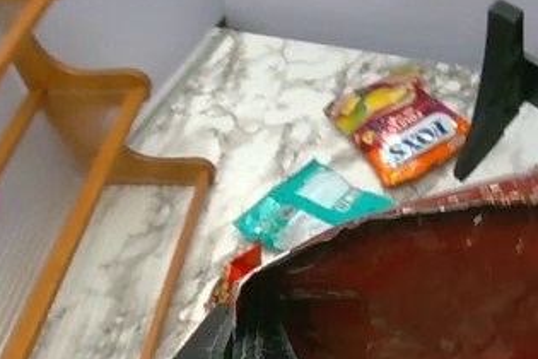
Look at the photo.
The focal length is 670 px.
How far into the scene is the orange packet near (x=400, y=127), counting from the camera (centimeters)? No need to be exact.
approx. 80 cm

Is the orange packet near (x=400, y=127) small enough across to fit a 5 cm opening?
no

